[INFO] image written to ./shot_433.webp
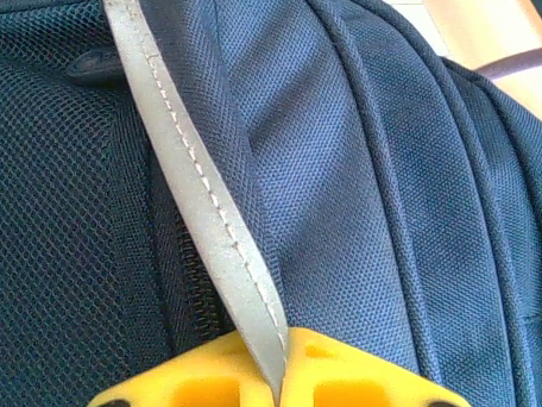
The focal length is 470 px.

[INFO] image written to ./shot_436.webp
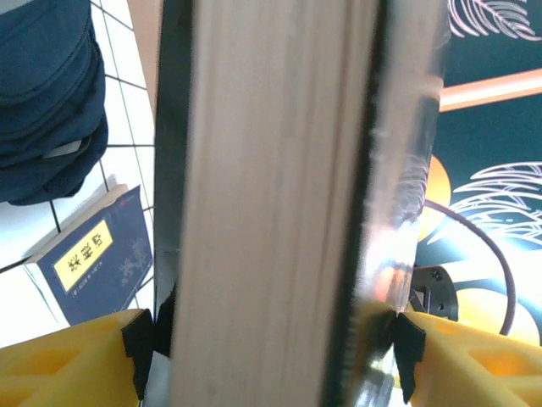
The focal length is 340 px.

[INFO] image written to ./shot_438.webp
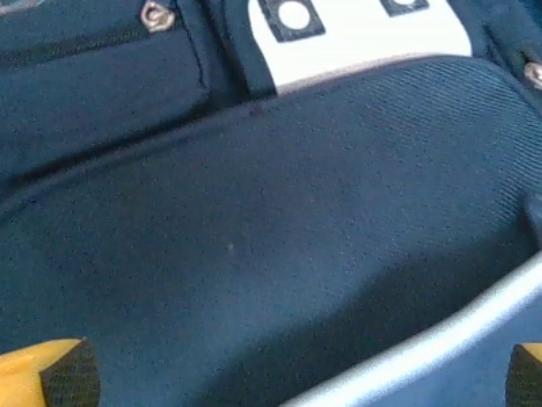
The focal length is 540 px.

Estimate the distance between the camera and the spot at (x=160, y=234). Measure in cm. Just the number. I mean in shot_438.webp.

17.5

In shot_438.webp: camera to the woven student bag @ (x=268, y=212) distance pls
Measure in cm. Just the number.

18.0

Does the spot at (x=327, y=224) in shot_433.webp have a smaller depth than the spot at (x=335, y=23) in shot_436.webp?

no

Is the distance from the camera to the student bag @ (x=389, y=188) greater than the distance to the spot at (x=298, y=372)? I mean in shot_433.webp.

yes

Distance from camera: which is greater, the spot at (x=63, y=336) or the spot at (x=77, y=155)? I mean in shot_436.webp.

spot at (x=77, y=155)

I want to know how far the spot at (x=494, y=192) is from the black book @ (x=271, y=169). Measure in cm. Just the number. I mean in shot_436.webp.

75.0

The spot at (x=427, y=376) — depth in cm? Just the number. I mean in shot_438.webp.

16.4

